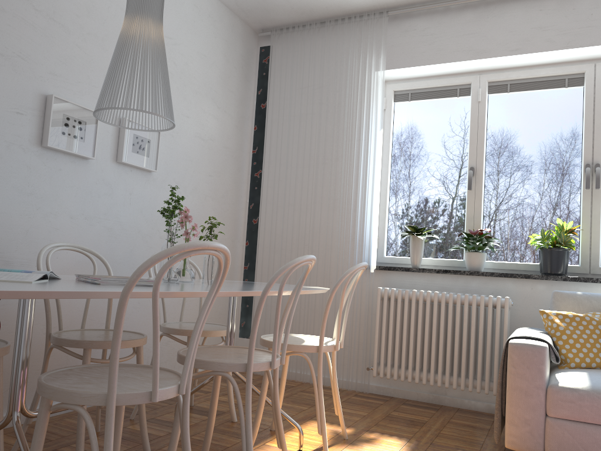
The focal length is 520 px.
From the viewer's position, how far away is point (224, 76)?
4.13 meters

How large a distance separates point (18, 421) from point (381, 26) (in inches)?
140

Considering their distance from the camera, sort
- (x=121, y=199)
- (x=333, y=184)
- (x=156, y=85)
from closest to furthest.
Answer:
(x=156, y=85), (x=121, y=199), (x=333, y=184)

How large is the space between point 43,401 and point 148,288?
1.35 ft

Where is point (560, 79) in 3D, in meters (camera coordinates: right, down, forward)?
(1.85, -1.10, 3.70)

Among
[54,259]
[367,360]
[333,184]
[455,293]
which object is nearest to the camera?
[54,259]

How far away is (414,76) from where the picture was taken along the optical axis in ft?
13.5

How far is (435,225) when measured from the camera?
400cm

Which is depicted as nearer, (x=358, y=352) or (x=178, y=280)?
(x=178, y=280)

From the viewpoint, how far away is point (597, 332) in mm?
2699

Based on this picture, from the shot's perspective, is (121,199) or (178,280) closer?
(178,280)

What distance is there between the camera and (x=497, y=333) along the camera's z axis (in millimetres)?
3290

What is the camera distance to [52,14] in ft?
8.95

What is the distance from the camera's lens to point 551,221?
3648mm

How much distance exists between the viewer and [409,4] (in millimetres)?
3921

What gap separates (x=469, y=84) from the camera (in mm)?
3966

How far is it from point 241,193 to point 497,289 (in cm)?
216

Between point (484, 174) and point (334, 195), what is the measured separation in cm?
112

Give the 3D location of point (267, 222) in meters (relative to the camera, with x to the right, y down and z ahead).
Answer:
(-0.27, -0.10, 4.27)

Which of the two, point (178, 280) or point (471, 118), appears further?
point (471, 118)

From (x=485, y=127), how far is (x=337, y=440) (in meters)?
2.50

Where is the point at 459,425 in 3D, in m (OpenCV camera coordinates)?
(0.95, 1.14, 3.12)

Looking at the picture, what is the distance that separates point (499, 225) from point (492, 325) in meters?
0.82
